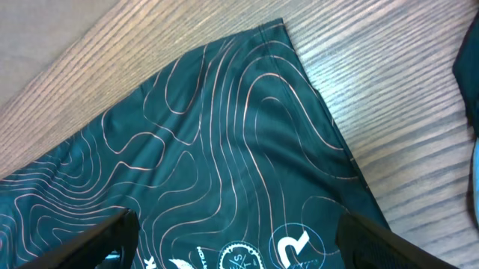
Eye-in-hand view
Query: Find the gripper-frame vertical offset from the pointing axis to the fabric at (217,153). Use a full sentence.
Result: The up/down offset of the fabric at (217,153) from the tool axis, in the end effector's frame, is 3.8cm down.
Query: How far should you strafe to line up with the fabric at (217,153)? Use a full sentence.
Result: The sideways correction needed to align the end effector with the fabric at (217,153) is 1.9cm to the left.
